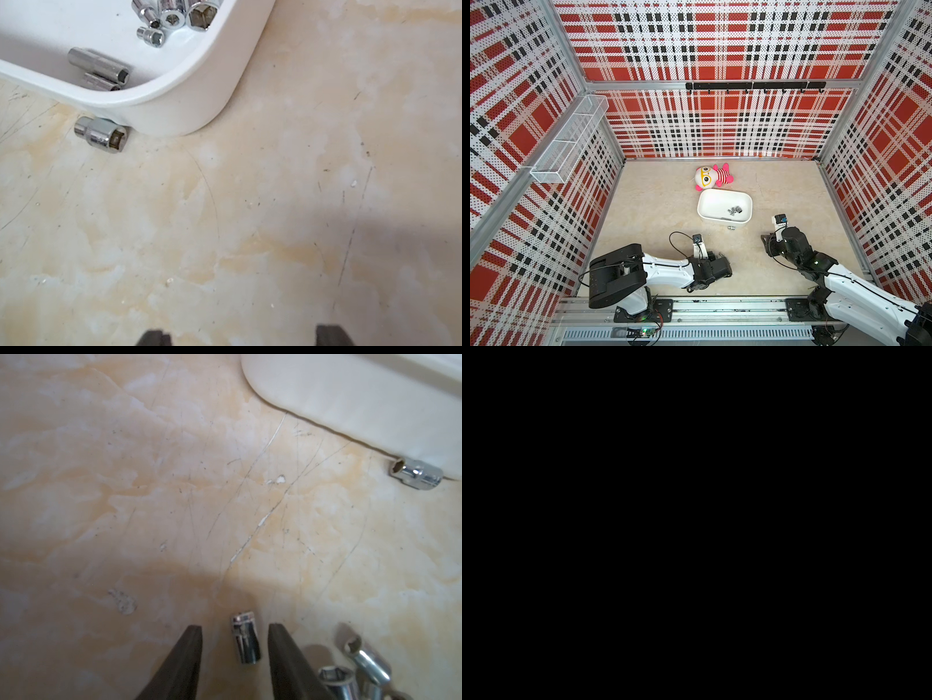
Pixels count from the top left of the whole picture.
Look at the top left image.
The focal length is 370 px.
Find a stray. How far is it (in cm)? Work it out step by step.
Pixel: (101, 133)
Edge pixels: (74, 124), (126, 141)
Apparent size = √((126 - 74)² + (141 - 124)²) = 55 px
Real size ≈ 3.3 cm
Distance from the camera = focal length · real size / apparent size = 370 · 3.3 / 55 = 22.2 cm
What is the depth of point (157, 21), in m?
0.252
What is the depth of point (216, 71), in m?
0.182
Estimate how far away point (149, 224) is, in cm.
20.8
